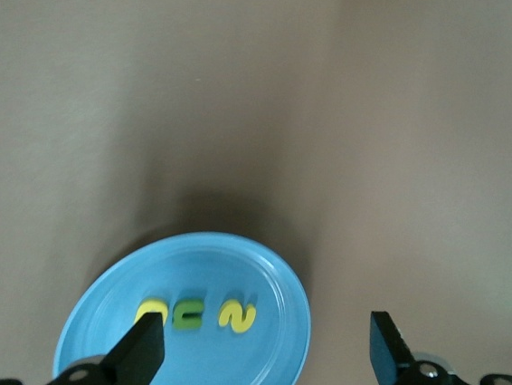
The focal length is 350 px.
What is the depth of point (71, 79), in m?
0.244
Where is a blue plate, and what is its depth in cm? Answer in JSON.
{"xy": [279, 272], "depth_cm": 30.5}
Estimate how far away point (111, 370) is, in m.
0.112
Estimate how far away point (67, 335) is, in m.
0.244
